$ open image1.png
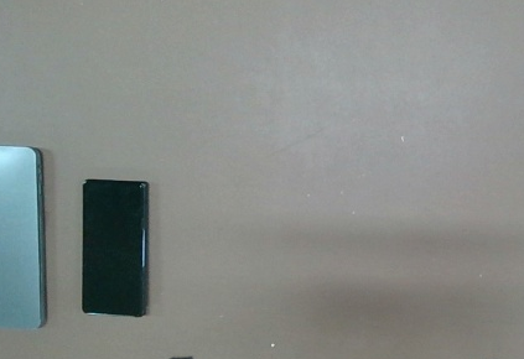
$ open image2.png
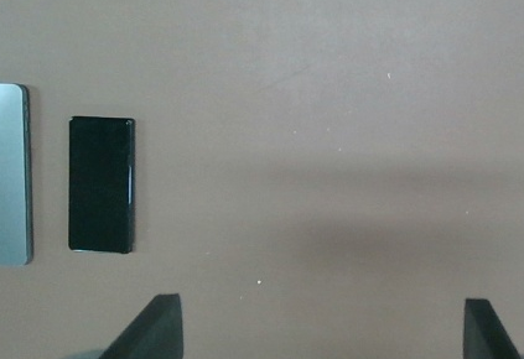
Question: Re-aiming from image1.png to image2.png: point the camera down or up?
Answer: down

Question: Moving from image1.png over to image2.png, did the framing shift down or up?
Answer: down

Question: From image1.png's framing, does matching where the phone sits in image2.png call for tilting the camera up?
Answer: no

